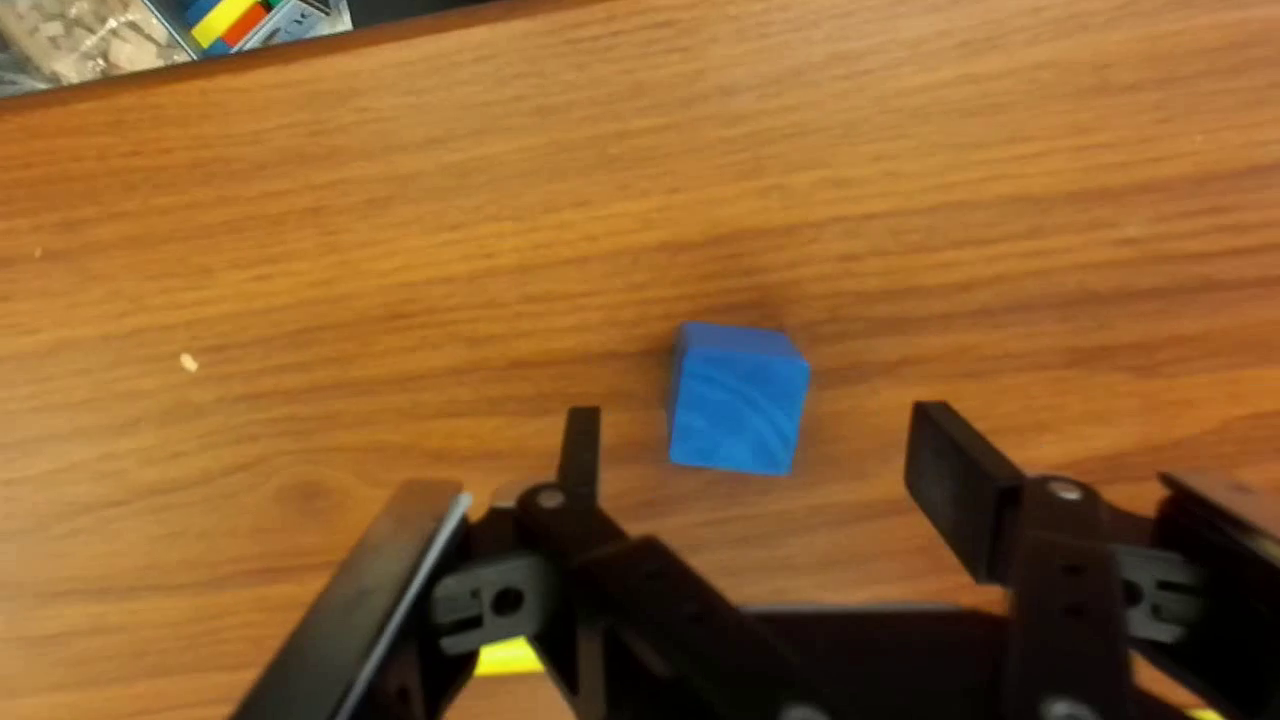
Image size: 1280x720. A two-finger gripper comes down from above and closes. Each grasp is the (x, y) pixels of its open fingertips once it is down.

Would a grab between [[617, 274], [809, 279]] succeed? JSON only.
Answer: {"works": false, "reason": "slips"}

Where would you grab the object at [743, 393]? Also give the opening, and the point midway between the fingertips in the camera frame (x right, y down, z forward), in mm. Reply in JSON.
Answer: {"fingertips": [[635, 376], [826, 389]], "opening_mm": 55, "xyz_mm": [26, 6, 210]}

